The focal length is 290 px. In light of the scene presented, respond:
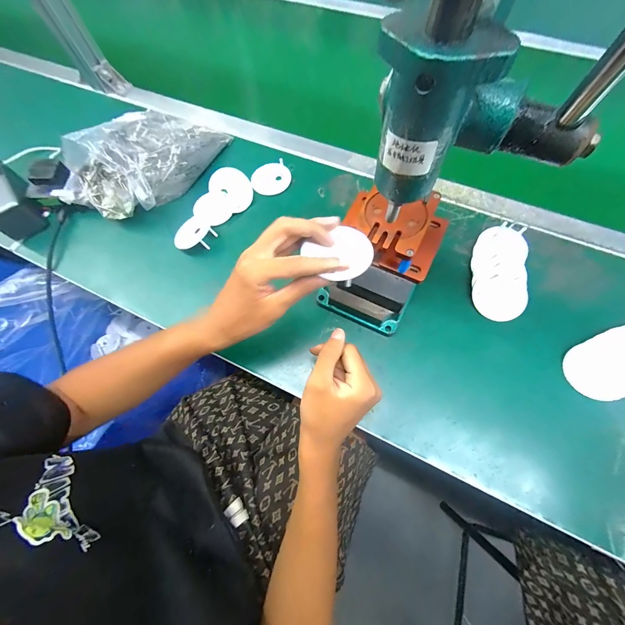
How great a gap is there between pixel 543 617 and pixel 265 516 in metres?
0.469

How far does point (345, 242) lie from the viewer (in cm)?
27.0

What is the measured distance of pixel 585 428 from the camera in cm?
31.2

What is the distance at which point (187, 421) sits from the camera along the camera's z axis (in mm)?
467

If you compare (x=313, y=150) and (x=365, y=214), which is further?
(x=313, y=150)

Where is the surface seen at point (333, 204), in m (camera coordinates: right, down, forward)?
(0.034, -0.170, 0.454)

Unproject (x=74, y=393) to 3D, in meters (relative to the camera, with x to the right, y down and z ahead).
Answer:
(-0.267, 0.091, 0.322)

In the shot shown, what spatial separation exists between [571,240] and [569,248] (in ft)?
0.048

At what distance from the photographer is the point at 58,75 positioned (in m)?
0.583

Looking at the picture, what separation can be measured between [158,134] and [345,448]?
0.575 metres

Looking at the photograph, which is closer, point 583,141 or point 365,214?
point 583,141

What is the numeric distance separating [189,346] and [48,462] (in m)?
0.141

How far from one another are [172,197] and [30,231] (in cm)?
21.2

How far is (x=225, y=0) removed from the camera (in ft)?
2.288

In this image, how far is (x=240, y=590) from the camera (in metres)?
0.315

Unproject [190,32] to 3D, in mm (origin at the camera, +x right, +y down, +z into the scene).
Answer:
(-336, -774, 795)

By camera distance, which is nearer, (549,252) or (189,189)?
(549,252)

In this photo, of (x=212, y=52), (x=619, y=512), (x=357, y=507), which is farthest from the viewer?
(x=212, y=52)

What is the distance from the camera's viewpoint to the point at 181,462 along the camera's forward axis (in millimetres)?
378

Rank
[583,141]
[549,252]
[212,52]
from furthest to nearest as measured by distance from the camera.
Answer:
1. [212,52]
2. [549,252]
3. [583,141]

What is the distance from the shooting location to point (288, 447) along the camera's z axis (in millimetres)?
413

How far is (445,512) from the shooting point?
90.2 centimetres

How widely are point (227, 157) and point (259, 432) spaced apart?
46.3 cm
